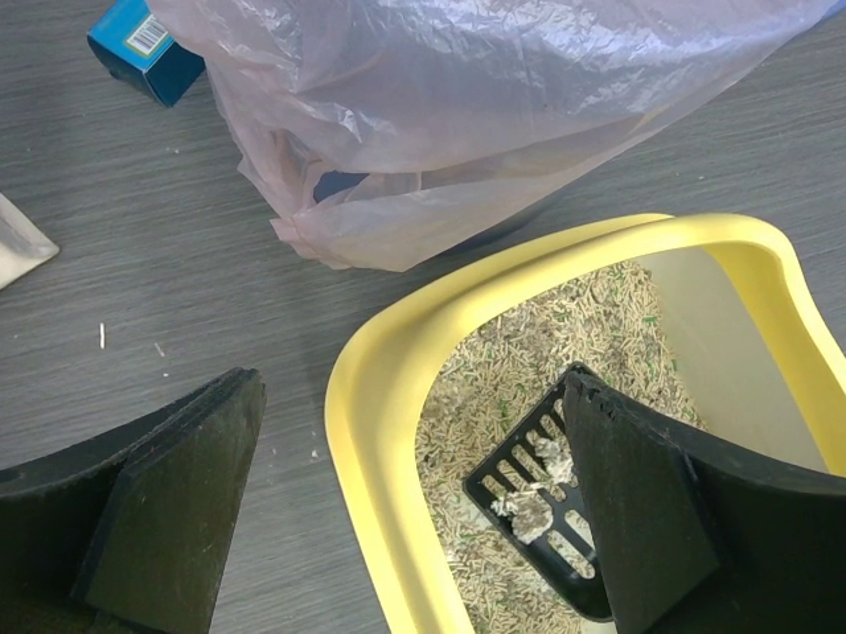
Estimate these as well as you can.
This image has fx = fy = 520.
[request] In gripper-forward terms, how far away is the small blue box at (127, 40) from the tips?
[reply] The small blue box at (127, 40) is 11 in ahead.
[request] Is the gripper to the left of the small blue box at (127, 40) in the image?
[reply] no
